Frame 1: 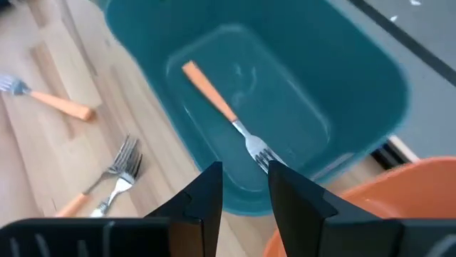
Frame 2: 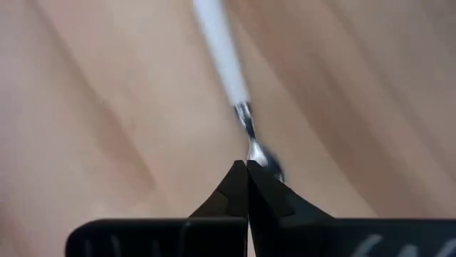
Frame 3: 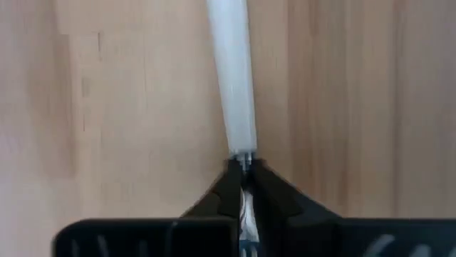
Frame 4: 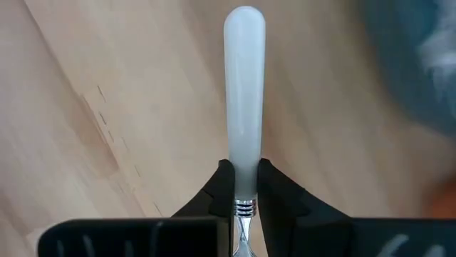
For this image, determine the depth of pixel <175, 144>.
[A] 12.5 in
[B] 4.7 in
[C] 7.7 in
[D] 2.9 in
C
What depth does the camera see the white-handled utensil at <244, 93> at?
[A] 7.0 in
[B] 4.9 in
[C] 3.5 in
C
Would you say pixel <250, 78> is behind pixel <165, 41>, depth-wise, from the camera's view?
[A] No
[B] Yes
A
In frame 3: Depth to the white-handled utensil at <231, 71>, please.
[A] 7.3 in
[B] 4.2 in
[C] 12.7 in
B
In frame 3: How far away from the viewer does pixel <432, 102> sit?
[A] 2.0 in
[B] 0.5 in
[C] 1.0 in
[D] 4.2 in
D
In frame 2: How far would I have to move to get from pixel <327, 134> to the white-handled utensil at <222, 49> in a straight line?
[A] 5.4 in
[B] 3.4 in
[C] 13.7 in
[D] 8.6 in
B
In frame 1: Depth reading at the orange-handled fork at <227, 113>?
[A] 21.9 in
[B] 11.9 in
B
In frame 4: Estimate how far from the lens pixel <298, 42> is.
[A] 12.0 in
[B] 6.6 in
B
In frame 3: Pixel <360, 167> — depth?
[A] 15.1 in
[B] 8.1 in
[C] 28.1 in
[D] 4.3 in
D
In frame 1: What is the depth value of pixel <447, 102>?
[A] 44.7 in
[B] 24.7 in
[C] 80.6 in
A
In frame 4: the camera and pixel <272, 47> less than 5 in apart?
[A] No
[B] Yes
A
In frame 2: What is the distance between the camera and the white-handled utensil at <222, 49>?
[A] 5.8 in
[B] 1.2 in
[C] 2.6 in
A
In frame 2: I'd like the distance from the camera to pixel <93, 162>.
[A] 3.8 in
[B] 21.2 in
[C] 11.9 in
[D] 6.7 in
D
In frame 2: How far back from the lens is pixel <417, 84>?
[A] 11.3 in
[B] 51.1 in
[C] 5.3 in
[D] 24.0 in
C
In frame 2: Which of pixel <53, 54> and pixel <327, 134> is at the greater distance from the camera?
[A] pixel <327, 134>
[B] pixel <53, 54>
B
